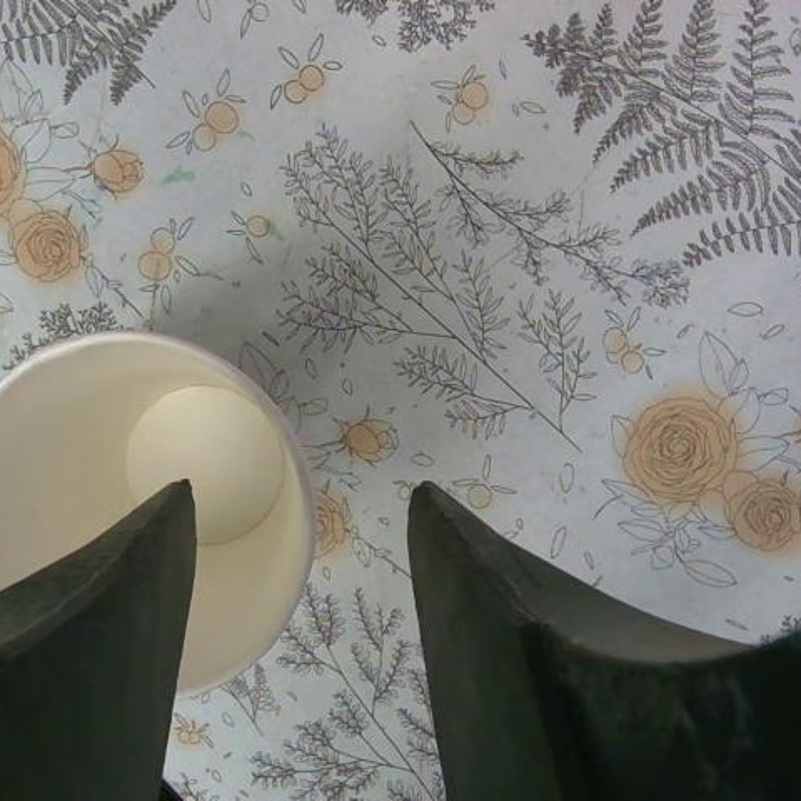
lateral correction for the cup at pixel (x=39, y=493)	Left.
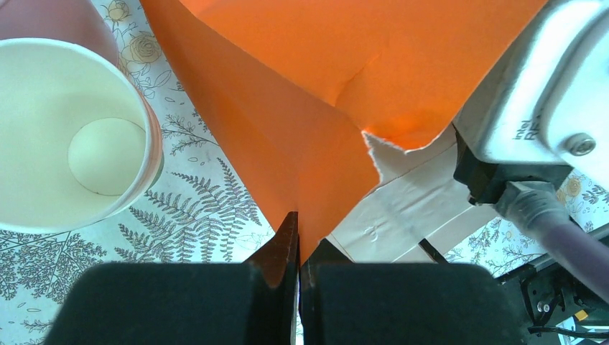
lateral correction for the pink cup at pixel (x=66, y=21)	Left.
